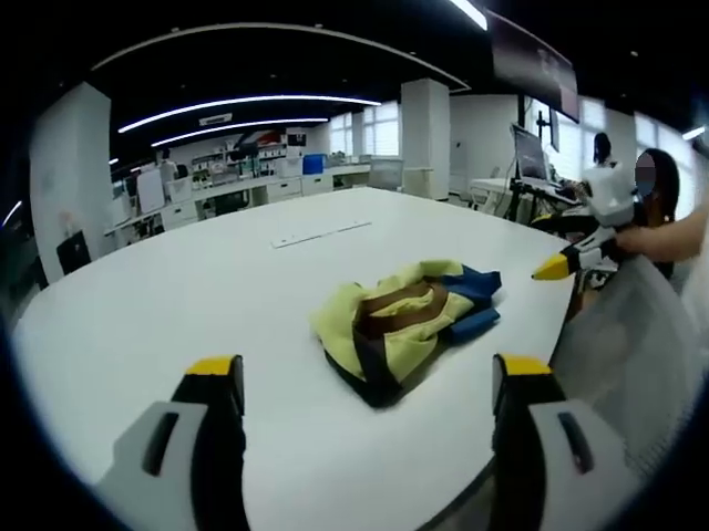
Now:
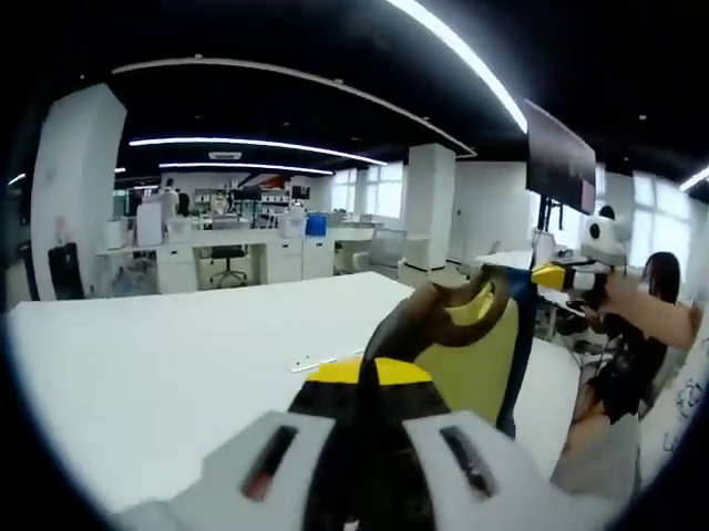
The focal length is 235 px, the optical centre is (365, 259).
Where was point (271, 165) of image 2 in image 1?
[264, 121]
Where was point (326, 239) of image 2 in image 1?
[324, 175]
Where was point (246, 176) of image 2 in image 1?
[240, 136]
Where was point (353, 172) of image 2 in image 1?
[348, 116]
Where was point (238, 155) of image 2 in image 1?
[229, 116]
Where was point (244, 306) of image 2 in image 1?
[241, 219]
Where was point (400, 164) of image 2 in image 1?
[394, 103]
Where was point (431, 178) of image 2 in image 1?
[426, 112]
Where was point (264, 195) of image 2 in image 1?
[261, 151]
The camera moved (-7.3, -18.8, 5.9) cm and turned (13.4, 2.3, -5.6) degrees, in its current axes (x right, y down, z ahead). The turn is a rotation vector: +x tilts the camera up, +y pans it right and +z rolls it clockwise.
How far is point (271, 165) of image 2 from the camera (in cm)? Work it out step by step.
Match in image 1: (264, 121)
Lens distortion: too large to triangulate
Depth by eye ≈ 570.8 cm
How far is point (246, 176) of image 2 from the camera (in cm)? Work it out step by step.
Match in image 1: (240, 136)
Lens distortion: too large to triangulate
Depth by eye ≈ 580.7 cm
